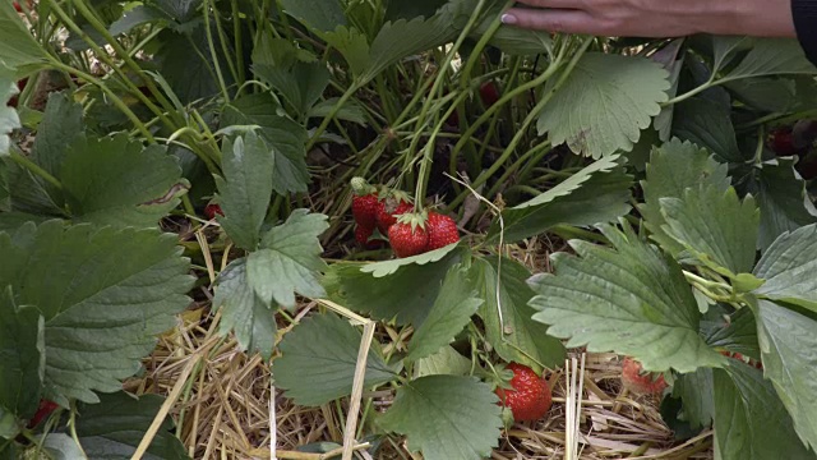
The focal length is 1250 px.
Question: Compute the depth of the strawberry cluster @ (397,221) in camera coordinates. Report lengths in cm.
Answer: Roughly 75.4 cm.

Question: Would the spot at pixel (96,306) be more than 40 cm from the camera in this shot?
Answer: yes

Question: Calculate the distance from the green leaf @ (623,304) to the strawberry cluster @ (397,221). Report lengths in cm.
Answer: approx 17.1 cm

Question: How far do you reckon the spot at pixel (585,335) is from the ripe red strawberry @ (526,394), in cm?
Answer: roughly 9.8 cm

Question: Depth of the ripe red strawberry @ (526,394) from the viewer, in cm?
Answer: Maybe 70.6 cm.

Question: In this image, is the green leaf @ (623,304) over 90 cm away from the camera?
Answer: no

